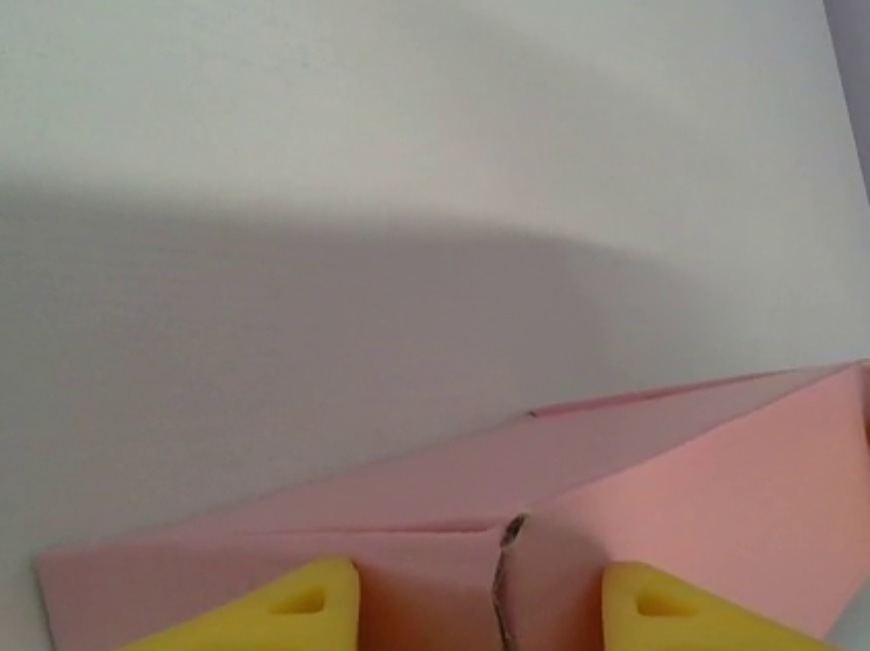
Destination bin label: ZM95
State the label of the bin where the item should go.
The item should go to the bin labelled ZM95.
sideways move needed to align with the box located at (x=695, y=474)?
3.1 cm to the right
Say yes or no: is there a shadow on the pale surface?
Yes, there is a shadow across the pale surface.
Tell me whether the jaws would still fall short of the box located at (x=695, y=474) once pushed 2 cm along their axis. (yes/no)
yes
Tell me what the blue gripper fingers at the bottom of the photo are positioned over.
The gripper fingers are yellow, not blue, and they are over a pink cardboard object.
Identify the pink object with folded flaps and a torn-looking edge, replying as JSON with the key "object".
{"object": "cardboard box"}
